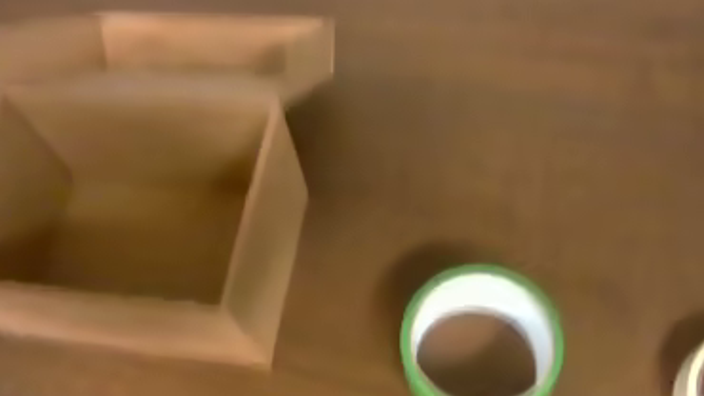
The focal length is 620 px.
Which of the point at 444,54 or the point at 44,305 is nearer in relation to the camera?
the point at 44,305

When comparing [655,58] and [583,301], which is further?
[655,58]

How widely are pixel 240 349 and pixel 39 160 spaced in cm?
21.0

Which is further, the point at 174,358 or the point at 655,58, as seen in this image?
the point at 655,58

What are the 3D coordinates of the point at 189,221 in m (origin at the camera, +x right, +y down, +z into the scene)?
(-0.121, 0.018, 0.463)

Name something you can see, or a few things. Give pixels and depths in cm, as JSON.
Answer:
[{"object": "box", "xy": [155, 237], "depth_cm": 45.9}]

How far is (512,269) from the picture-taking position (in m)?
0.416

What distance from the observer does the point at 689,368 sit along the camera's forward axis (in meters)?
0.349

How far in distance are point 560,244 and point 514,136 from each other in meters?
0.095

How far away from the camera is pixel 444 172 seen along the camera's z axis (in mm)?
461

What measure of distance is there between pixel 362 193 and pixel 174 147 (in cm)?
13.7

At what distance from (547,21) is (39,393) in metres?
0.481

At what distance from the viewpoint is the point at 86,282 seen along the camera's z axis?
0.446m

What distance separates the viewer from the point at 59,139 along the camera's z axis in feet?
1.464

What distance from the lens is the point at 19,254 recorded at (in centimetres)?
43.3

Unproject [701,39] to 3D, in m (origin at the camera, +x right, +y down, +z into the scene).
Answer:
(0.283, -0.128, 0.498)

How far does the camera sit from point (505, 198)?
444mm

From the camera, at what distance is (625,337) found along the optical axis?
15.11 inches
